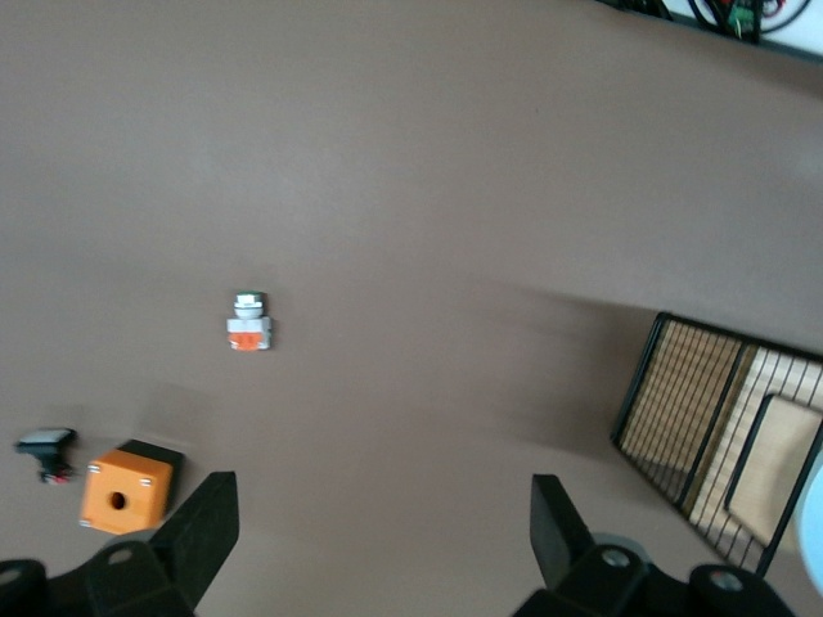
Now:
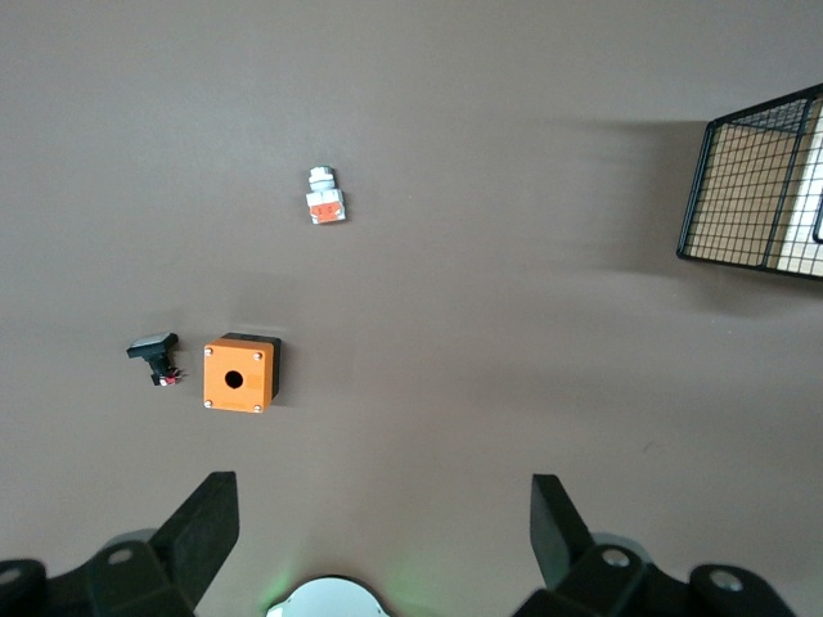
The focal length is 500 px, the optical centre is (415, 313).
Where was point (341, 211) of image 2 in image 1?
[264, 341]
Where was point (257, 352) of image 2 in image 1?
[147, 477]
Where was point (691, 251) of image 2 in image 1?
[623, 441]
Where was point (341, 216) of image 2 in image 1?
[263, 346]
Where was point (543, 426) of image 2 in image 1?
[447, 591]
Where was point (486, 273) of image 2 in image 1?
[408, 425]
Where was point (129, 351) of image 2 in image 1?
[19, 446]
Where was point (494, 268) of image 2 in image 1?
[416, 421]
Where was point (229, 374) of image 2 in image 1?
[113, 495]
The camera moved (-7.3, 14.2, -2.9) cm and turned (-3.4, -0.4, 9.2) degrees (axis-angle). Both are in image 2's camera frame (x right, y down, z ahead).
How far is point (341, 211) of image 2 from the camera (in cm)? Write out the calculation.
Match in image 1: (264, 341)
Lens distortion: small
Corrected for the turn = (264, 341) rotated by (3.4, 0.4, -9.2) degrees = (272, 335)
Shift in y = 335 - 211 = 124 px
Pixels from centre = 335 - 313 = 22 px
Depth = (focal length · move down - pixels from centre · move ahead) / shift = (500 · 14.2 - 22 · (-2.9)) / 124 = (7100 - (-63.8)) / 124 = 7163.8 / 124 = 57.8 cm
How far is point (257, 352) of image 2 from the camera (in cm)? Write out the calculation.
Match in image 1: (147, 477)
Lens distortion: small
Corrected for the turn = (147, 477) rotated by (3.4, 0.4, -9.2) degrees = (183, 484)
Shift in y = 484 - 352 = 132 px
Pixels from centre = 484 - 313 = 171 px
Depth = (focal length · move down - pixels from centre · move ahead) / shift = (500 · 14.2 - 171 · (-2.9)) / 132 = (7100 - (-495.9)) / 132 = 7595.9 / 132 = 57.5 cm
